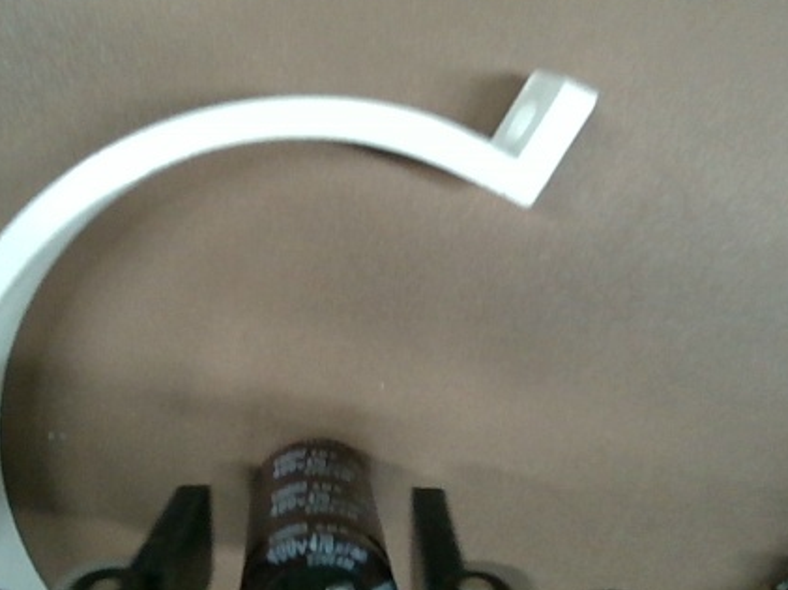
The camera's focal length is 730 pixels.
move to the big white arc clamp in tool frame	Left by 2 inches, up by 3 inches, back by 1 inch
the capacitor range from camera	5 inches
Up/down (gripper camera) from the tool axis to the capacitor	Up
